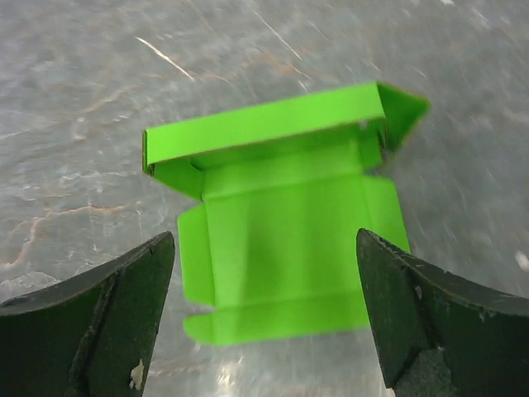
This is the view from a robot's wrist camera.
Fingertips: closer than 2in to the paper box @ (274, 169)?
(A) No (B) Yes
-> A
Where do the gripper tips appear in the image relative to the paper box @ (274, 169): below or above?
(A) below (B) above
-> A
